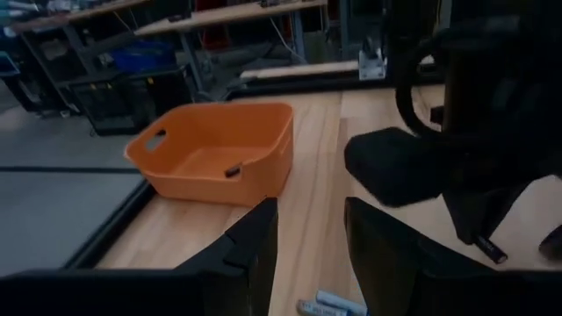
[request] Tell me whether the silvery blue-tipped battery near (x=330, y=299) has to head closer to the camera or farther from the camera to reach the orange bin near (x=219, y=161).
[reply] farther
[request] To bring the orange bin near (x=219, y=161) into line with the stationary gripper, toward which side of the picture should it be moved?
[reply] right
[request] What's the sideways direction that gets the gripper clear of the silvery blue-tipped battery?
[reply] left
